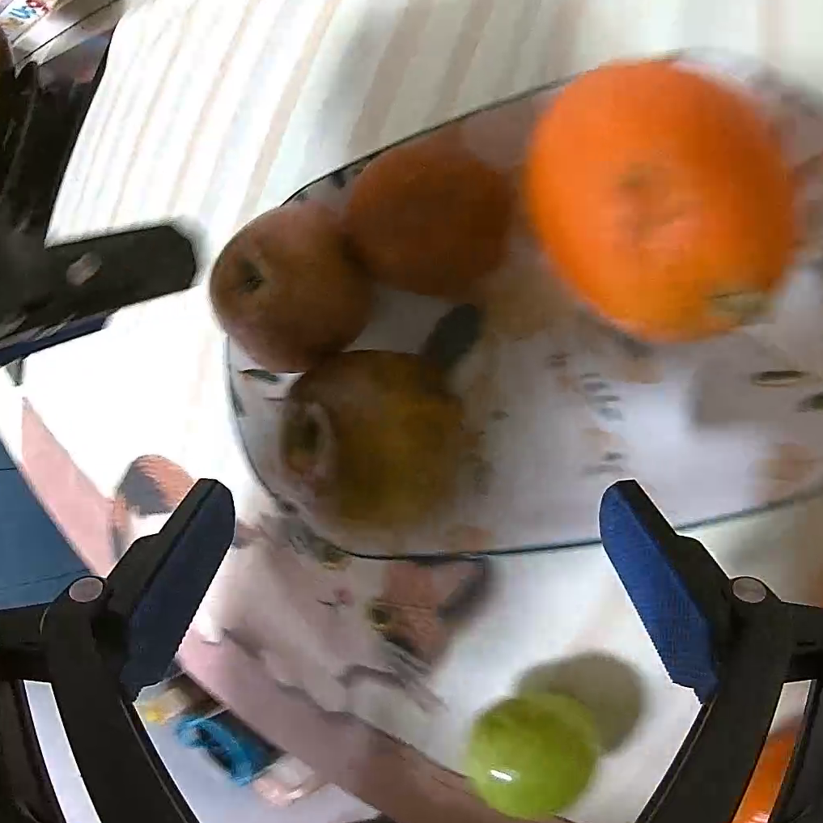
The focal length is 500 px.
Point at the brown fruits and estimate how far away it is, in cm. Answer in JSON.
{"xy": [375, 439], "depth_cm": 14.6}
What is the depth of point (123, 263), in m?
0.098
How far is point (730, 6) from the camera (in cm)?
14.8
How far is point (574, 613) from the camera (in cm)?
17.2
